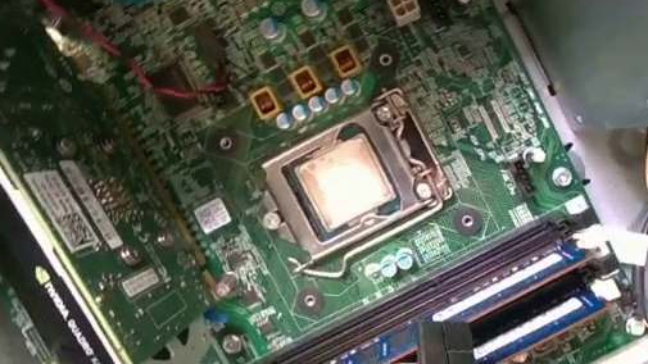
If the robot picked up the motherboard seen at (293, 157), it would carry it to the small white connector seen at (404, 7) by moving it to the right in the frame.
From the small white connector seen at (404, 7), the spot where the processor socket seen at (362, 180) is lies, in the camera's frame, 1 in to the left, 3 in down and 0 in forward.
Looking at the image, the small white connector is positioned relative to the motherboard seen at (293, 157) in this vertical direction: up.
